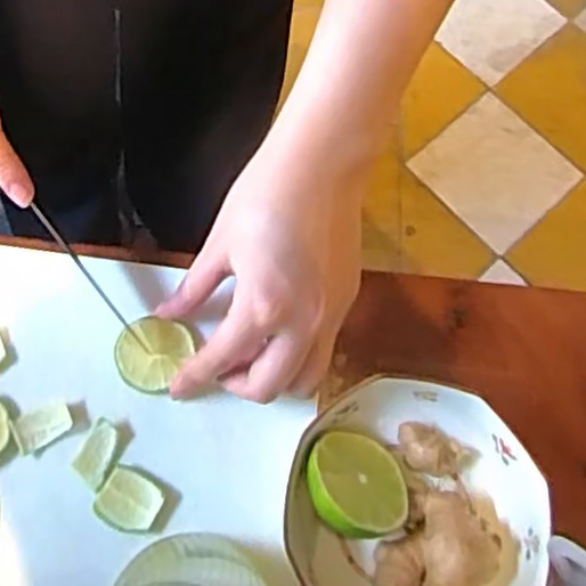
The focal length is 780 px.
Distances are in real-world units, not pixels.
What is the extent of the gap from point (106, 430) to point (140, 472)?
0.026 meters

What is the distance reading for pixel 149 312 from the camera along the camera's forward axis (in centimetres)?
40.8

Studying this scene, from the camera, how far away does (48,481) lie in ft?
1.254

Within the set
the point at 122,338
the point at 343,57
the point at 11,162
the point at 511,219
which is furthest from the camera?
the point at 511,219

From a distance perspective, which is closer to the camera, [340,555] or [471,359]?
[340,555]

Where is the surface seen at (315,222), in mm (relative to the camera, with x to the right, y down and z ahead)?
(10, -31, 343)

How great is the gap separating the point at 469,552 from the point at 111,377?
18.7 cm

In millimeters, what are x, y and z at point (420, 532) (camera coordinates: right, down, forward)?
(57, 109, 378)

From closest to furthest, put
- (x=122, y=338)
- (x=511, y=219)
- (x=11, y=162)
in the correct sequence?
(x=11, y=162)
(x=122, y=338)
(x=511, y=219)

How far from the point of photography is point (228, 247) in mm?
359

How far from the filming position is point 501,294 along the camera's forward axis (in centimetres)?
44.1

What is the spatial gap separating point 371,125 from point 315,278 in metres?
0.071

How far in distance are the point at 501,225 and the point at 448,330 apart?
85.9cm

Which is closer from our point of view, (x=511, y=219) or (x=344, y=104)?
(x=344, y=104)

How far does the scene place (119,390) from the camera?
396 millimetres

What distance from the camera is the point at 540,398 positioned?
424 millimetres

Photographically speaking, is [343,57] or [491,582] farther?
[491,582]

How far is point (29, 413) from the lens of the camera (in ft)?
1.272

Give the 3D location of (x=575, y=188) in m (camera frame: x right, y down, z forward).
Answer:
(0.460, -0.174, 1.293)

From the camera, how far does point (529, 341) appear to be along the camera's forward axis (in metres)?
0.433

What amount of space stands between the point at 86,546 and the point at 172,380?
8.5 cm

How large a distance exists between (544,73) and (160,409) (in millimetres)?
1135

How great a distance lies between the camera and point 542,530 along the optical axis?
1.239 feet
